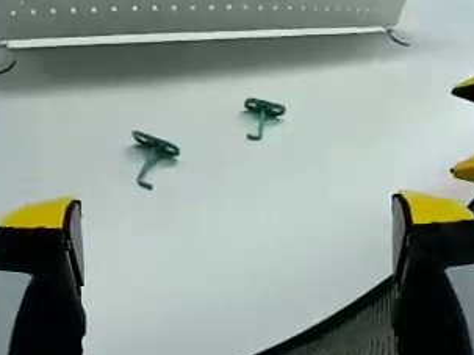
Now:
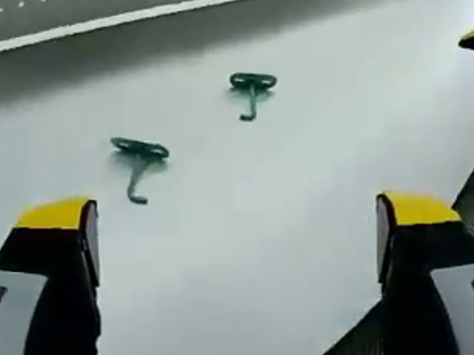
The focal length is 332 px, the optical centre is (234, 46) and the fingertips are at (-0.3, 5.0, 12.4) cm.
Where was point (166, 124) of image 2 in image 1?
[182, 129]
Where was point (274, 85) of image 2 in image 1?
[283, 113]
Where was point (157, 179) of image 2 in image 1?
[166, 172]
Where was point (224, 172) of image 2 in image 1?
[225, 178]
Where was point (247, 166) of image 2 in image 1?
[247, 177]
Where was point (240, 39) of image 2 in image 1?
[261, 71]
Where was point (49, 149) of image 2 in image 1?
[76, 133]
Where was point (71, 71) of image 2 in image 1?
[108, 73]
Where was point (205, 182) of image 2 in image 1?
[207, 183]
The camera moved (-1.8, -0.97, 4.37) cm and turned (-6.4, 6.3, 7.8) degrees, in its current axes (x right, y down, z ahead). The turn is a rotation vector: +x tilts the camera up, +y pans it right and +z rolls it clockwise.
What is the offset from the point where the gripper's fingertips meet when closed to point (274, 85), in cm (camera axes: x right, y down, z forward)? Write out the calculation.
Same point in image 1: (283, 113)
Lens distortion: small
With the camera's turn undone = (283, 113) rotated by (6.4, -6.3, -7.8) degrees = (252, 70)
Shift in x = 252 - 274 = -22 px
Pixels from centre = 252 - 234 = 18 px
Depth = (focal length * move right - pixels from centre * move ahead) / shift = (332 * (-1.8) - 18 * 4.37) / (-22) = (-597.6 - 78.66) / (-22) = -676.26 / (-22) = 30.7 cm
Right of the camera = (x - centre x) * depth / focal length = (274 - 234) * 30.7 / 332 = 3.7 cm
Down from the camera = (y - centre y) * depth / focal length = (85 - 46) * 30.7 / 332 = 3.6 cm
Offset = (right, down, depth) - fingertips = (3.7, 3.6, 30.7) - (-0.3, 5.0, 12.4) = (4.0, -1.4, 18.3) cm
Between the fingers? no
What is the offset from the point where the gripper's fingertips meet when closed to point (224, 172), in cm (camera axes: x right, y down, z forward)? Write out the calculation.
Same point in image 1: (225, 178)
Lens distortion: small
With the camera's turn undone = (225, 178) rotated by (6.4, -6.3, -7.8) degrees = (204, 140)
Shift in y = 140 - 172 = -32 px
Pixels from centre = 140 - 46 = 94 px
Depth = (focal length * move down - pixels from centre * move ahead) / shift = (332 * (-0.97) - 94 * 4.37) / (-32) = (-322.04 - 410.78) / (-32) = -732.82 / (-32) = 22.9 cm
Right of the camera ≈ -0.7 cm
Down from the camera ≈ 9.2 cm
Offset = (right, down, depth) - fingertips = (-0.7, 9.2, 22.9) - (-0.3, 5.0, 12.4) = (-0.4, 4.2, 10.5) cm
Between the fingers? no
